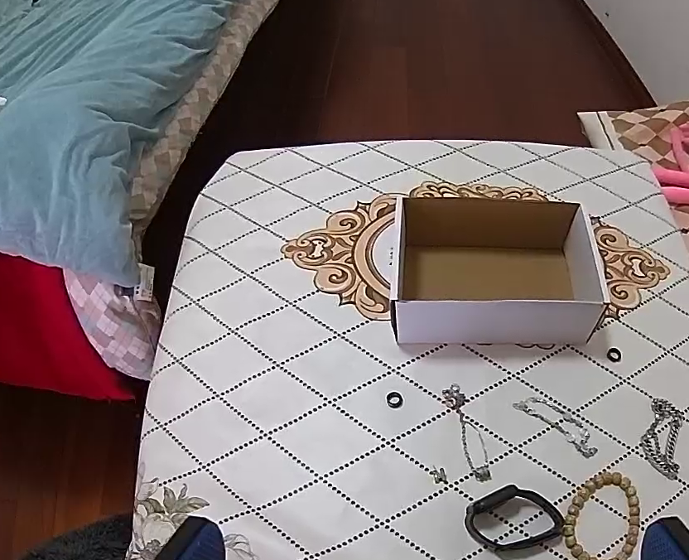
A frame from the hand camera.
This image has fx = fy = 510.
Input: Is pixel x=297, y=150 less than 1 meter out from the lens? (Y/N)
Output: Y
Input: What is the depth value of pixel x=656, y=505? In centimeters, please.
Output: about 33.0 centimeters
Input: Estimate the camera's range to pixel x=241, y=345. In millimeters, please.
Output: about 477 millimeters
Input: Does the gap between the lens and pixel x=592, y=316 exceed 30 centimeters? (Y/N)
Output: Y
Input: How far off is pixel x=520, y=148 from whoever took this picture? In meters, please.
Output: about 0.604 meters
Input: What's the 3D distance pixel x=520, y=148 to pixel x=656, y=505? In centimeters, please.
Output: about 44.9 centimeters
